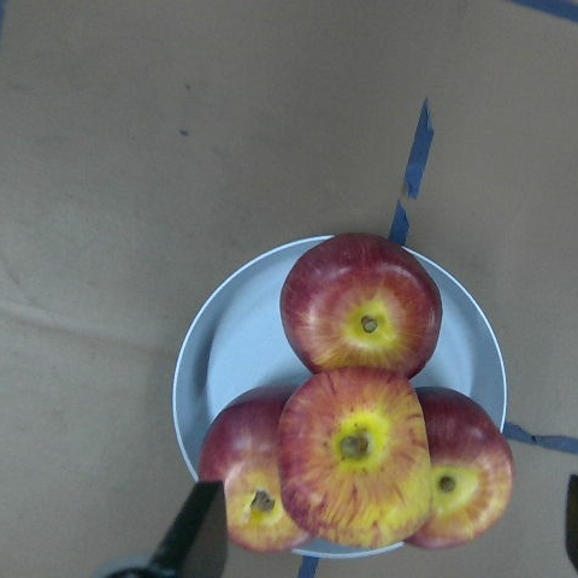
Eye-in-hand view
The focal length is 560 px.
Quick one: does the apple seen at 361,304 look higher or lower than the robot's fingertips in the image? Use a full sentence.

The apple seen at 361,304 is higher in the image.

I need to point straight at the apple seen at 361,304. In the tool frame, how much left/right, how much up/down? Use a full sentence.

The alignment correction needed for the apple seen at 361,304 in the tool frame is 8 mm left and 43 mm up.

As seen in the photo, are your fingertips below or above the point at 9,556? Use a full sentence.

The fingertips appear above the point at 9,556 in the photo.

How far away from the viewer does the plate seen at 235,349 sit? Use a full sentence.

The estimated depth of the plate from the camera is 312 mm.

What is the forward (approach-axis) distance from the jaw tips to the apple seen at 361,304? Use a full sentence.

Projected onto the approach axis, the distance from the fingertips to the apple seen at 361,304 comes to 91 mm.

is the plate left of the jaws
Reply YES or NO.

YES.

